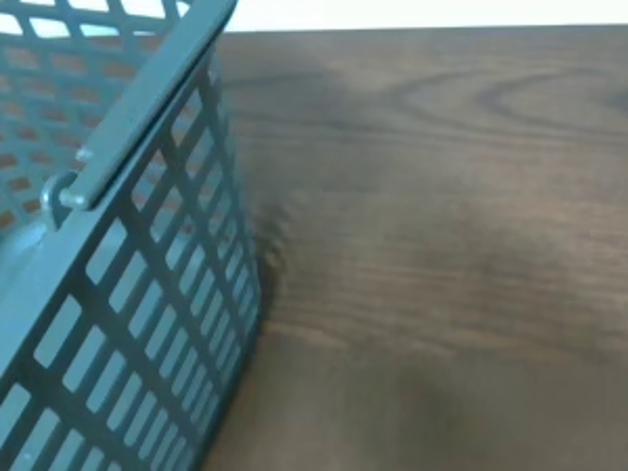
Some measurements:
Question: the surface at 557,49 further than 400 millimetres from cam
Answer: yep

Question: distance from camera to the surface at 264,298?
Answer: 521 millimetres

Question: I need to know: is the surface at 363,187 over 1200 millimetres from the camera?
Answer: nope

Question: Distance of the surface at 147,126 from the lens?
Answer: 239 millimetres

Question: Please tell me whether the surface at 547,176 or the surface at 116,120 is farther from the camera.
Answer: the surface at 547,176

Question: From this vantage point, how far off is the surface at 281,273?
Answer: 532 millimetres

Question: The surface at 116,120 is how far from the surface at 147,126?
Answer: 11 millimetres

